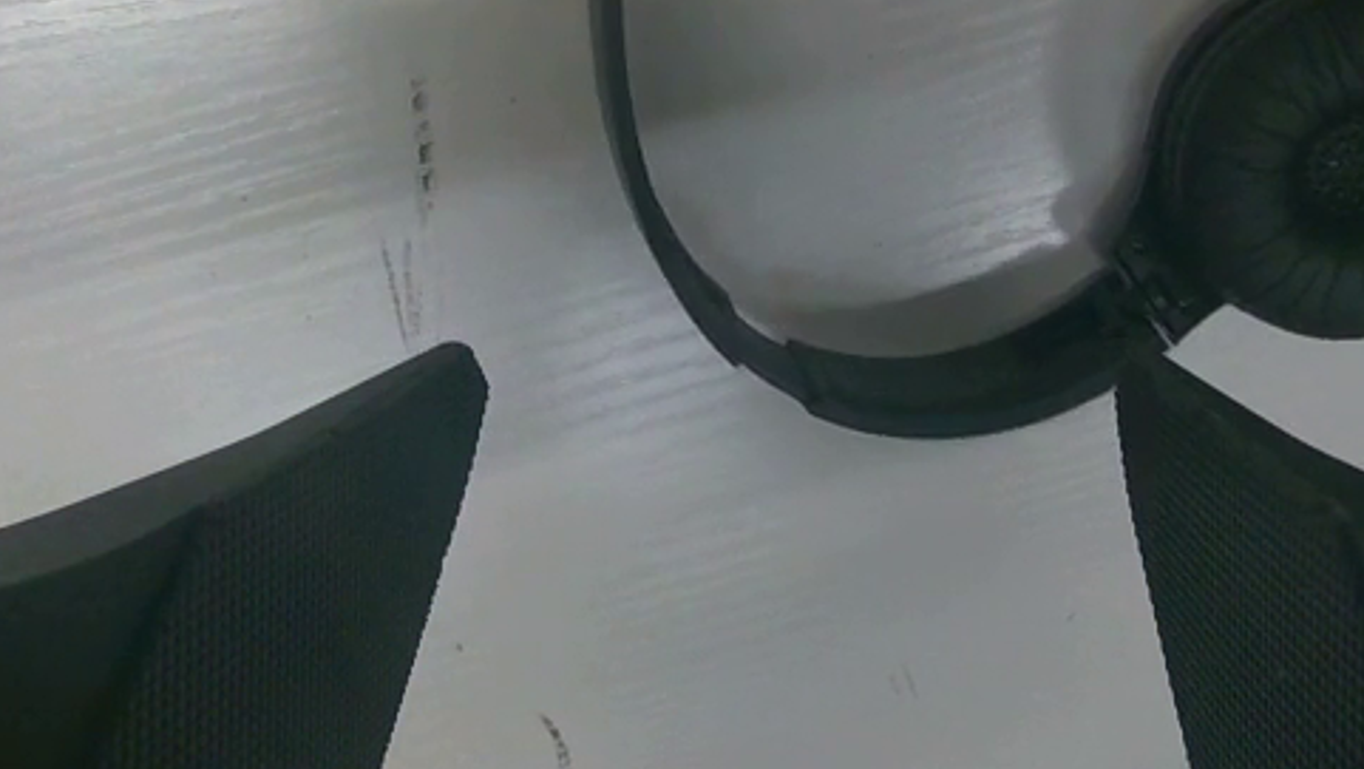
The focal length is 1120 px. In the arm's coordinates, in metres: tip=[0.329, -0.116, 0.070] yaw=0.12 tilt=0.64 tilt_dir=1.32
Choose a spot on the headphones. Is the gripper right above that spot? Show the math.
Headphones: at (1351, 168)
Going straight down, the gripper lands at: (716, 234)
Error right in the picture ≈ 0.112 m
Error up in the picture ≈ 0.015 m
Picture right, in the arm's axes = (cos(yaw), sin(yaw)) = (cos(0.12), sin(0.12)) = (0.993, 0.120)
Picture up, in the arm's axes = (-sin(yaw), cos(yaw)) = (-0.120, 0.993)
Move = error right × picture right + error up × picture up = 0.112 × (0.993, 0.120) + 0.015 × (-0.120, 0.993) = (0.109, 0.028) m
Goal = tip + move = (0.329, -0.116) + (0.109, 0.028) = (0.438, -0.088) m
Length of the move = √(0.109² + 0.028²) = 0.113 m
Lined up (within 0.02 m)? 0.113 ≥ 0.02, so no
